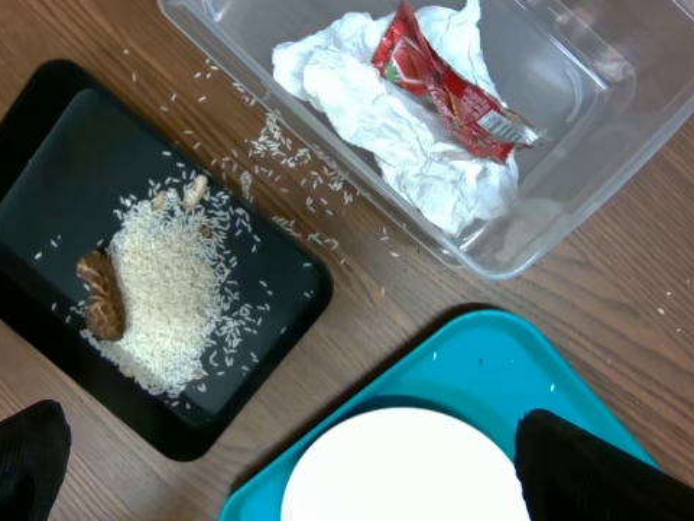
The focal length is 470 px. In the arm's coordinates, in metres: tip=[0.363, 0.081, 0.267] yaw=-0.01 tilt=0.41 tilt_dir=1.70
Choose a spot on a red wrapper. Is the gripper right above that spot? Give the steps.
Red wrapper: at (487, 128)
Spot straight below the gripper: (318, 290)
Offset right in the image ~ 0.109 m
Offset up in the image ~ 0.111 m
Image right, in the arm's axes = (cos(yaw), sin(yaw)) = (cos(-0.01), sin(-0.01)) = (1.000, -0.010)
Image up, in the arm's axes = (-sin(yaw), cos(yaw)) = (0.010, 1.000)
Move = offset right * image right + offset up * image up = 0.109 * (1.000, -0.010) + 0.111 * (0.010, 1.000) = (0.110, 0.110) m
Target = tip + move = (0.363, 0.081) + (0.110, 0.110) = (0.473, 0.191) m
Distance to move = sqrt(0.110**2 + 0.110**2) = 0.156 m
Lined up (within 0.02 m)? 0.156 >= 0.02, so no
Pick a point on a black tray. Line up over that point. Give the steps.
Black tray: at (70, 157)
Spot straight below the gripper: (318, 290)
Offset right in the image ~ -0.200 m
Offset up in the image ~ 0.104 m
Image right, in the arm's axes = (cos(yaw), sin(yaw)) = (cos(-0.01), sin(-0.01)) = (1.000, -0.010)
Image up, in the arm's axes = (-sin(yaw), cos(yaw)) = (0.010, 1.000)
Move = offset right * image right + offset up * image up = -0.200 * (1.000, -0.010) + 0.104 * (0.010, 1.000) = (-0.199, 0.106) m
Target = tip + move = (0.363, 0.081) + (-0.199, 0.106) = (0.164, 0.187) m
Distance to move = sqrt((-0.199)**2 + 0.106**2) = 0.225 m
Lined up already (within 0.02 m)? 0.225 >= 0.02, so no
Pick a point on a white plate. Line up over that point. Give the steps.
White plate: at (401, 463)
Spot straight below the gripper: (318, 290)
Offset right in the image ~ 0.065 m
Offset up in the image ~ -0.133 m
Image right, in the arm's axes = (cos(yaw), sin(yaw)) = (cos(-0.01), sin(-0.01)) = (1.000, -0.010)
Image up, in the arm's axes = (-sin(yaw), cos(yaw)) = (0.010, 1.000)
Move = offset right * image right + offset up * image up = 0.065 * (1.000, -0.010) + (-0.133) * (0.010, 1.000) = (0.064, -0.134) m
Target = tip + move = (0.363, 0.081) + (0.064, -0.134) = (0.427, -0.053) m
Distance to move = sqrt(0.064**2 + (-0.134)**2) = 0.148 m
Lined up already (within 0.02 m)? 0.148 >= 0.02, so no
